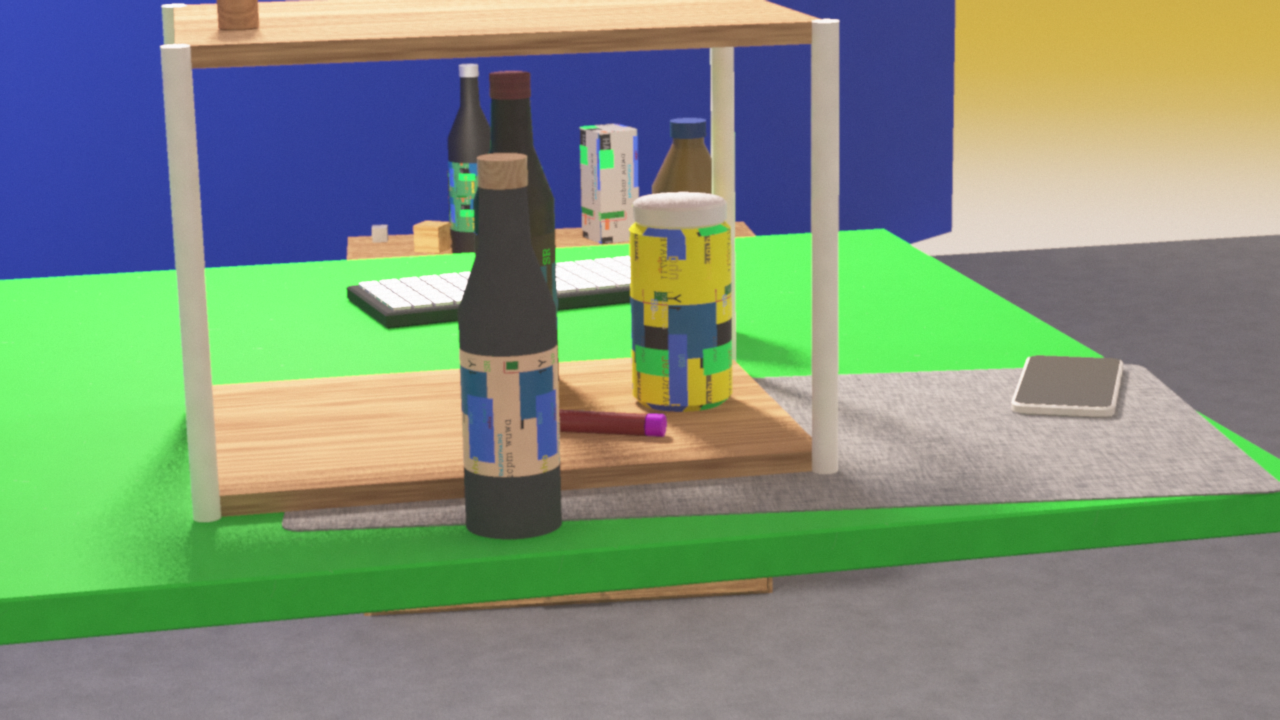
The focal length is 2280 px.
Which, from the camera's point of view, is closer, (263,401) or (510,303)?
(510,303)

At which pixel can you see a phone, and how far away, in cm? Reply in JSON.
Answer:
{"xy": [1068, 386], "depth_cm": 169.1}

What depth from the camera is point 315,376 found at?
1.801m

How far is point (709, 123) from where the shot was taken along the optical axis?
226.78 inches

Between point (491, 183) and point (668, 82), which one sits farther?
point (668, 82)

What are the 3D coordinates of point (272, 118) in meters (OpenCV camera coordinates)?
(-0.742, -0.488, 4.602)

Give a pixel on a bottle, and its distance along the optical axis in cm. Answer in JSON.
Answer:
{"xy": [508, 368], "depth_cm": 136.7}

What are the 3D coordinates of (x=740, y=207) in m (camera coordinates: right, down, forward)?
(0.261, -0.396, 5.915)

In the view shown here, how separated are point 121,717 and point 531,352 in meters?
2.112

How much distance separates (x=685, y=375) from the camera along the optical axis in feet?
5.273

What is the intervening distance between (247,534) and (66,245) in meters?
2.962

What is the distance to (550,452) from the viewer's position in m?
1.394

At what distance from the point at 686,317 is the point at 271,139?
313.7 centimetres

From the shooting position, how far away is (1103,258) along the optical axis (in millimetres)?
6358

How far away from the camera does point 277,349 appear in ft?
6.206

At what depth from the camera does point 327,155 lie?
473.5 cm

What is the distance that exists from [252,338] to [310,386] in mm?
240

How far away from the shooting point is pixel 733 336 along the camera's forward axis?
70.19 inches

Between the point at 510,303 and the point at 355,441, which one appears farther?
the point at 355,441
